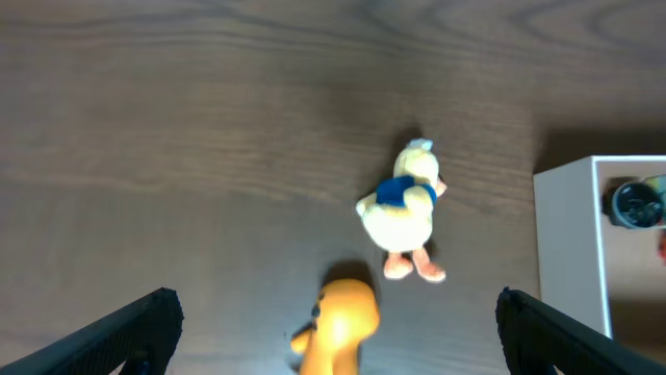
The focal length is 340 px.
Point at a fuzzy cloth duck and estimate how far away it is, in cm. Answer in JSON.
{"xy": [393, 209], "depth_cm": 33.7}
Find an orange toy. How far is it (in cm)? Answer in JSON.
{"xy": [346, 311], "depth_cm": 32.6}
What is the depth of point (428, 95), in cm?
41.8
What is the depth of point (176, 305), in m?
0.095
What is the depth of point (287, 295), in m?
0.390
